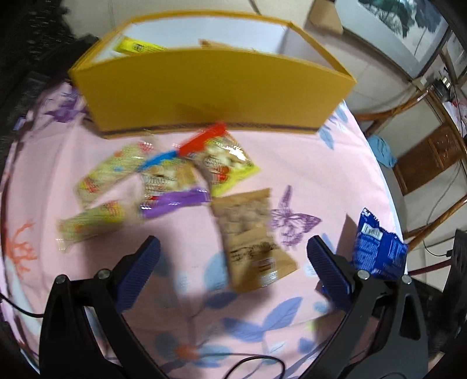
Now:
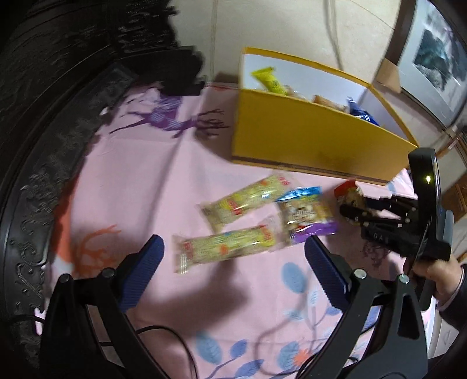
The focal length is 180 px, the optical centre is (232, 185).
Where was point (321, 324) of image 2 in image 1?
[201, 317]
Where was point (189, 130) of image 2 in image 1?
[79, 117]
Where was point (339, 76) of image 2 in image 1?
[247, 20]
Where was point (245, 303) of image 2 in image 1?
hidden
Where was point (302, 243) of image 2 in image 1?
[165, 217]
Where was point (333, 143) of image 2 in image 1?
[191, 89]
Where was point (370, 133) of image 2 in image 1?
[242, 63]
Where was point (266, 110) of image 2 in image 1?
[98, 80]
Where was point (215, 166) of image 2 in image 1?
[92, 146]
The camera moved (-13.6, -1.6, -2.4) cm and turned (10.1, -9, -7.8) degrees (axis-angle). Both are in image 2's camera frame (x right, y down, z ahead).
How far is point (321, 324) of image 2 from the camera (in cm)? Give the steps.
Same point in image 1: (201, 317)
Lens distortion: too large to triangulate
Depth ≈ 14.4 cm
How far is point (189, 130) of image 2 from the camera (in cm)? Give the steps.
Same point in image 1: (79, 117)
Lens distortion: too large to triangulate
Depth ≈ 28.1 cm
